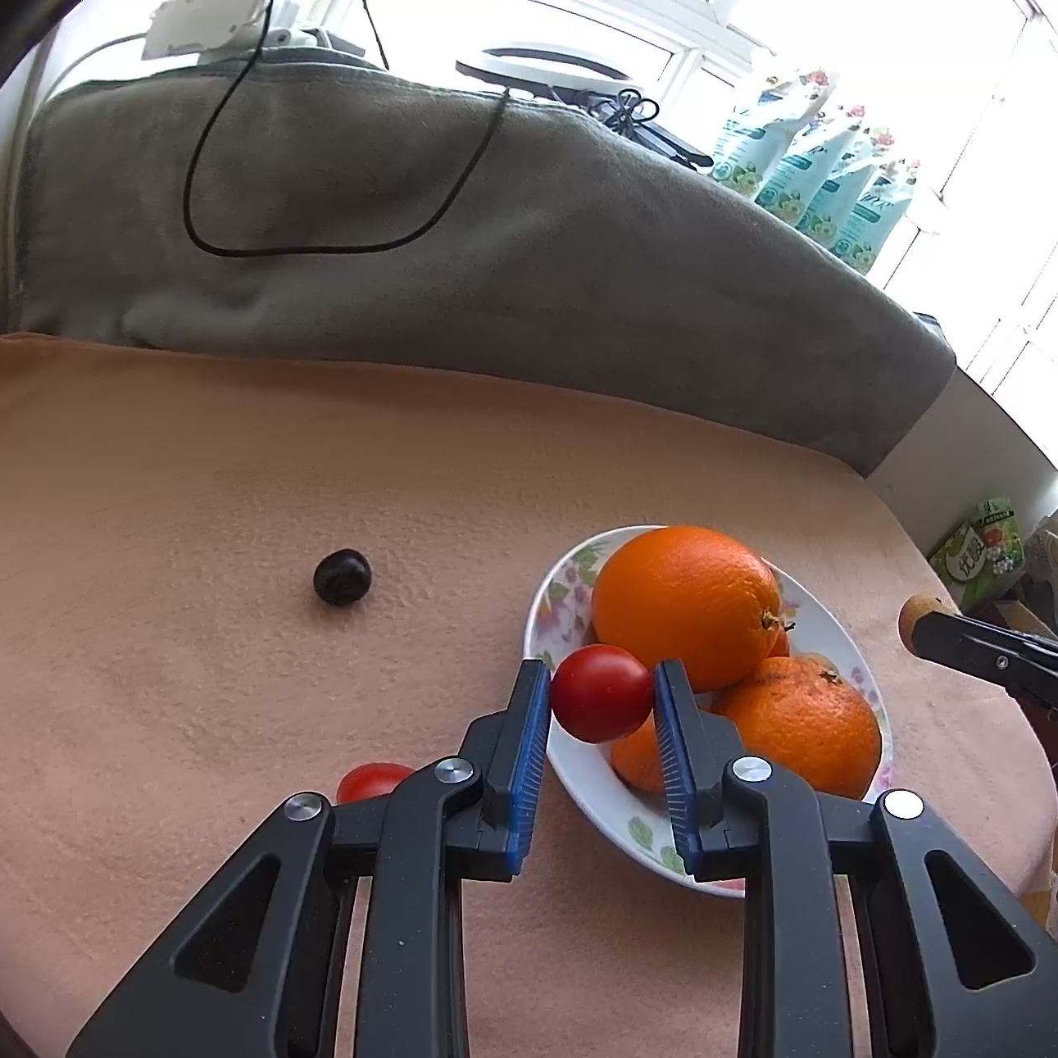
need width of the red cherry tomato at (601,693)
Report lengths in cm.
About 2.4 cm
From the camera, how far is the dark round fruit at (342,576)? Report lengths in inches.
About 6.9 in
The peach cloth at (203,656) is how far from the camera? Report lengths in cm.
About 14.0 cm
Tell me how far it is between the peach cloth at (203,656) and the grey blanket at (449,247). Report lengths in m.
About 0.234 m
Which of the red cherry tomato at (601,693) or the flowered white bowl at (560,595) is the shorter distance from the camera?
The red cherry tomato
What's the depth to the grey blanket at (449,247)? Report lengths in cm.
About 23.4 cm
